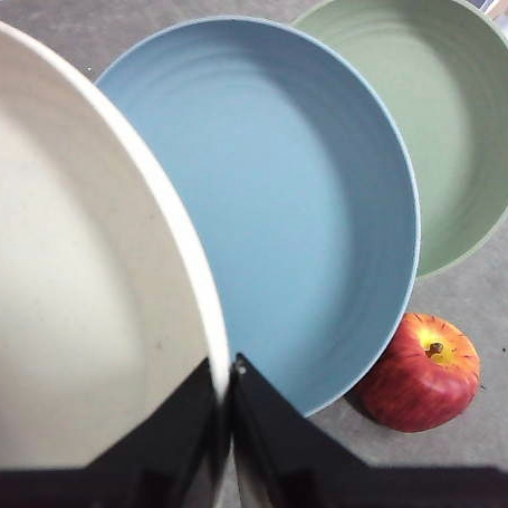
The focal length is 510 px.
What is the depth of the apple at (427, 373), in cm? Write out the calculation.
Physical span: about 7.7 cm
Endpoints: (390, 428), (458, 329)
Span in the image = sqrt((458 - 390)^2 + (428 - 329)^2) = 120 px
Depth = focal length * physical span / span in the image = 510 * 7.7 / 120 = 32.7 cm
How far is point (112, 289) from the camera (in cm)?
15.5
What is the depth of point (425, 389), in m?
0.30
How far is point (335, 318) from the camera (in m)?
0.24
